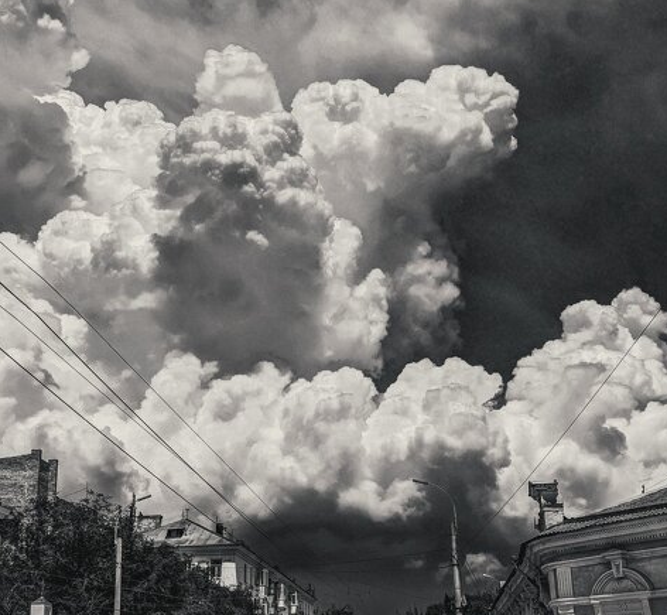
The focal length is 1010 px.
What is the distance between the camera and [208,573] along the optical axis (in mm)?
70729

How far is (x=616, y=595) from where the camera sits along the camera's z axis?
2798 centimetres

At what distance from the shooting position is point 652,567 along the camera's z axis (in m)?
27.5

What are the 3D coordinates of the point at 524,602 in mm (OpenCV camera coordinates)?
(8120, 12601, 43794)

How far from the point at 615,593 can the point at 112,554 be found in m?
27.4

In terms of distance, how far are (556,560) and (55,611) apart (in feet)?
84.6

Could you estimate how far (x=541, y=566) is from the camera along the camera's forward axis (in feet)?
101

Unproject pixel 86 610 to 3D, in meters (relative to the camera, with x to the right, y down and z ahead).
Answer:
(-11.19, 13.70, 45.26)

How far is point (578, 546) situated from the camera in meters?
29.3

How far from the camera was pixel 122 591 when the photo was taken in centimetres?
4749

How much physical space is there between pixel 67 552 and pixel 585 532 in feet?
92.9

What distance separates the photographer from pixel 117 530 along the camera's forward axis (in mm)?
42063

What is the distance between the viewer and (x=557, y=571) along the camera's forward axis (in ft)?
96.9

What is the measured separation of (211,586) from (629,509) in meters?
48.0

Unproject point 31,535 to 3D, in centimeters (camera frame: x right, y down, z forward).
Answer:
(-1526, 1150, 5027)

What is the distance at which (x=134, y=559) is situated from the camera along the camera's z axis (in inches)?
1930

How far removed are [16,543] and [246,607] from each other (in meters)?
26.8
